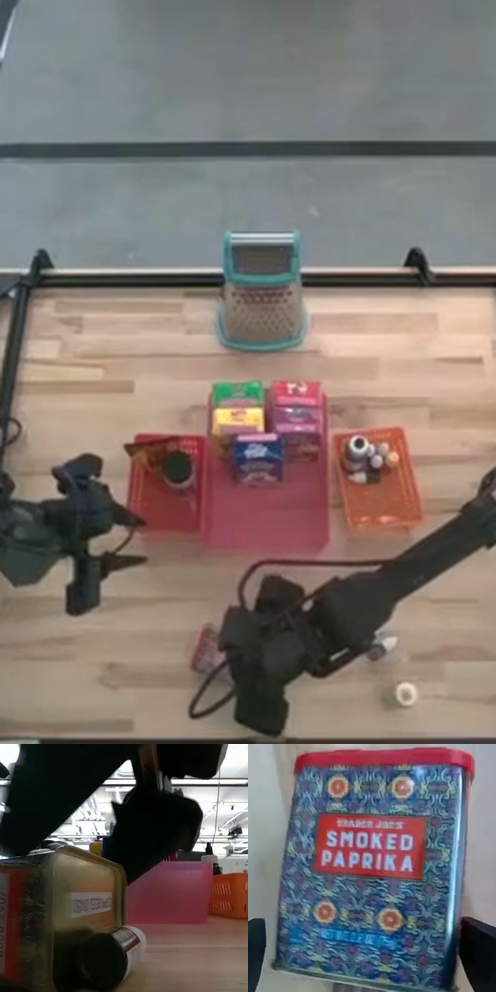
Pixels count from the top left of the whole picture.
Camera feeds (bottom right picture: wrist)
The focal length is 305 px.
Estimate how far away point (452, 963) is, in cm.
9.3
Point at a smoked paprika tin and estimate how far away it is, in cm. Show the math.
Pixel: (376, 870)
Edges: (363, 985), (384, 750)
Size in pixels = √((384 − 363)² + (985 − 750)²) = 236 px
Physical size ≈ 7.8 cm
Depth = focal length × physical size ÷ size in pixels = 305 × 7.8 ÷ 236 = 10.1 cm
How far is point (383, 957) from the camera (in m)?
0.096
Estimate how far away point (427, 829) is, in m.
0.097
